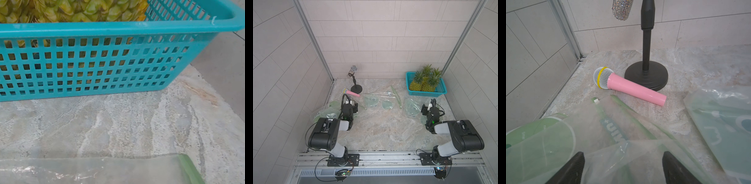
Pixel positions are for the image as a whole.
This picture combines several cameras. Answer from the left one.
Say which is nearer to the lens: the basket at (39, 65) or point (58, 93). Measured from the camera, the closer of the basket at (39, 65) and point (58, 93) is the basket at (39, 65).
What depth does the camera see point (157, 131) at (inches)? Measured from the camera, point (157, 131) is 9.3 in away.
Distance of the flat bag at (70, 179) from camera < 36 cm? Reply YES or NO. YES.
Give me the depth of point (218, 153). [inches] The camera is separated from point (218, 153) by 9.1 in.
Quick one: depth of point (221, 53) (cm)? The estimated depth of point (221, 53) from the camera is 35.6 cm.
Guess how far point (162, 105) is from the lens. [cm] From where the picture was taken, point (162, 105) is about 26.7 cm away.
